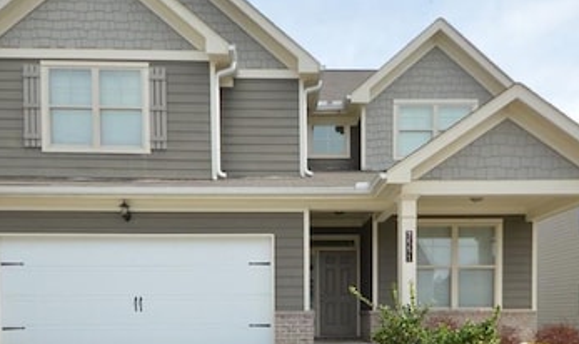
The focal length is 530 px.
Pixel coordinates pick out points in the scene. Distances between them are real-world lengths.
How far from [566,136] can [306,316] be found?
5.48m

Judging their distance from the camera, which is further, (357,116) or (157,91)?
(357,116)

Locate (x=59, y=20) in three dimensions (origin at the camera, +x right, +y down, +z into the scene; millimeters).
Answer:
(-4417, -2880, 10368)

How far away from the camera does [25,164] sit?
9.98 metres

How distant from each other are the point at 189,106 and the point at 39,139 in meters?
2.87

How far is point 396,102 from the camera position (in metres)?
12.2

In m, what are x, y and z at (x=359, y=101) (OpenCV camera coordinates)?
(1.56, -1.56, 11.93)

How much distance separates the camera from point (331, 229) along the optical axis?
491 inches

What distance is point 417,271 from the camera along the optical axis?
11.4m

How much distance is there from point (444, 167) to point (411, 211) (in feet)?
3.02

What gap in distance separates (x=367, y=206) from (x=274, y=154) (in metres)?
2.25

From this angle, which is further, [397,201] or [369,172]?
[369,172]

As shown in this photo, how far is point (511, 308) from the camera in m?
11.4

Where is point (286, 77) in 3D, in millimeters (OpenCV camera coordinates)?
(-68, -1938, 11147)

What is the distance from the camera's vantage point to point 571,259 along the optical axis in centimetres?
1765

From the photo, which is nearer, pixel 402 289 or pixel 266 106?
pixel 402 289

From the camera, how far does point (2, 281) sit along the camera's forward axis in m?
9.49

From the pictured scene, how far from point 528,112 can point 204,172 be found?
19.3 feet

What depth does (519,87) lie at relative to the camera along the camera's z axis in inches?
346

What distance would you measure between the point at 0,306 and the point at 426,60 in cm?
1021

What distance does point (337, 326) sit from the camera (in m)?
12.2
